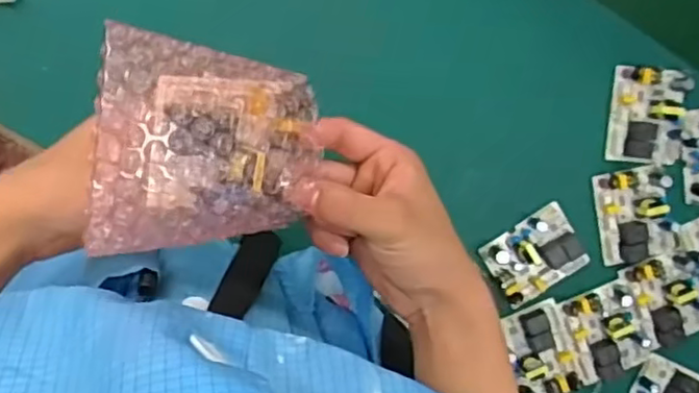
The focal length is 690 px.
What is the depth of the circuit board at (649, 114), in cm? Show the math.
Endpoints: (649, 66), (649, 164)
True span ~ 8.4 cm
Span in pixels = 164 - 66 = 98 px
Depth = focal length * true span / span in pixels = 690 * 8.4 / 98 = 59.1 cm
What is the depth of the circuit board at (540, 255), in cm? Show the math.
Endpoints: (493, 282), (574, 230)
True span ~ 8.2 cm
Span in pixels = sqrt((574 - 493)**2 + (282 - 230)**2) = 96 px
Depth = focal length * true span / span in pixels = 690 * 8.2 / 96 = 58.9 cm
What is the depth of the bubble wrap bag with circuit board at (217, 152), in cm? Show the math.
Endpoints: (94, 150), (321, 150)
True span ~ 10.7 cm
Span in pixels = 321 - 94 = 227 px
Depth = focal length * true span / span in pixels = 690 * 10.7 / 227 = 32.5 cm
